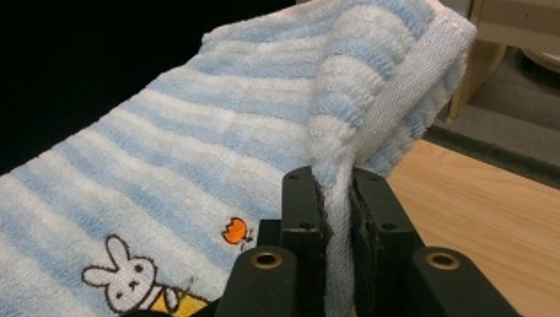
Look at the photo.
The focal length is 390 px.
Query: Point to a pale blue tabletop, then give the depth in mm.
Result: I can't see the pale blue tabletop here.
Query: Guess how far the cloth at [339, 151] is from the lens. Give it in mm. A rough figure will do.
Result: Approx. 107 mm
